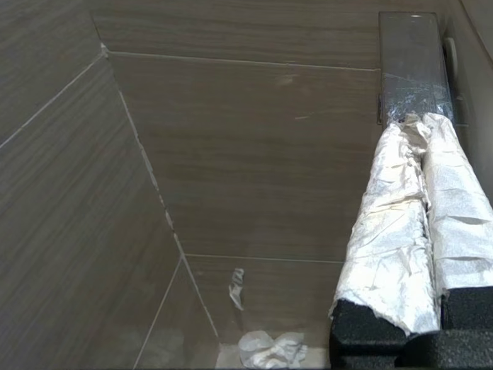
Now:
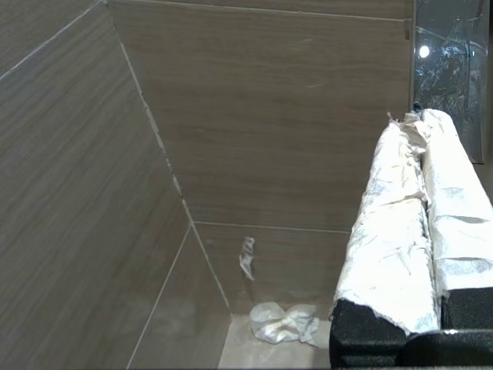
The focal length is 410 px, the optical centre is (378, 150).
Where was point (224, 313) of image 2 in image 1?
[213, 343]
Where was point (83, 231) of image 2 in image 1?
[81, 270]
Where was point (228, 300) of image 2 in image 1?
[217, 331]
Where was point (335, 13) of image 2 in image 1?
[319, 65]
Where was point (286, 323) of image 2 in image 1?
[275, 351]
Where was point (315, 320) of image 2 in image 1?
[304, 348]
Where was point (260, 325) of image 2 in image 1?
[249, 354]
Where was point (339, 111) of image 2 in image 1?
[324, 151]
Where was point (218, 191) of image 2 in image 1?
[209, 226]
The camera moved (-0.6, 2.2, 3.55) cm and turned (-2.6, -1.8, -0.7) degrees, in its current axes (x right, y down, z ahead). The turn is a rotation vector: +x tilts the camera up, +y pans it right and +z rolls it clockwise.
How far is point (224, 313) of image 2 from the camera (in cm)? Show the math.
Match in image 1: (213, 343)
Lens distortion: small
Without the rotation = (213, 343) rotated by (2.6, 1.8, 0.7) degrees = (229, 317)
Shift in x = 229 - 224 = 5 px, too small to triangulate
Depth by eye ≈ 72.0 cm
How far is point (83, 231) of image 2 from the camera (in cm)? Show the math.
Match in image 1: (81, 270)
Lens distortion: too large to triangulate
Depth by eye ≈ 38.8 cm
